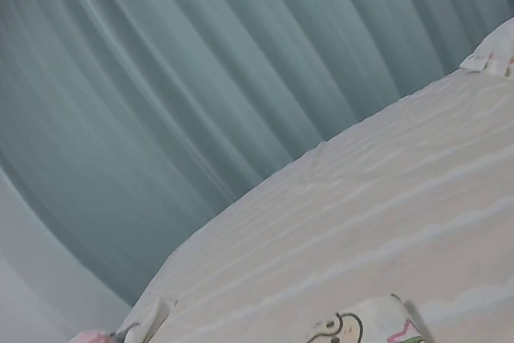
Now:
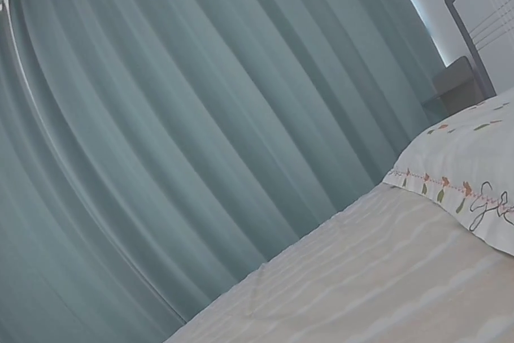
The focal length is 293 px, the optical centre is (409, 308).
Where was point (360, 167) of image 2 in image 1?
[433, 53]
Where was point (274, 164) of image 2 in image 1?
[341, 44]
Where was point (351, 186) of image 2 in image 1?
[419, 73]
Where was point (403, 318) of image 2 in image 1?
[483, 165]
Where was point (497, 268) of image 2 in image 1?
out of view
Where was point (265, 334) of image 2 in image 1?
[329, 190]
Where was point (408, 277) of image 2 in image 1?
[489, 136]
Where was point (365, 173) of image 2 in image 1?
[437, 60]
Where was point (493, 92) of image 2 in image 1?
out of view
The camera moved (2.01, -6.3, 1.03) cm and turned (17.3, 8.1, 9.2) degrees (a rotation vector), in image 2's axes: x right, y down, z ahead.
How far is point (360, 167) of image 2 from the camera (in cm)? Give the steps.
In image 1: (433, 53)
Lens distortion: too large to triangulate
Depth ≈ 115.7 cm
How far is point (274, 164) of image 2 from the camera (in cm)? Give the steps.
In image 1: (341, 44)
Lens distortion: too large to triangulate
Depth ≈ 105.5 cm
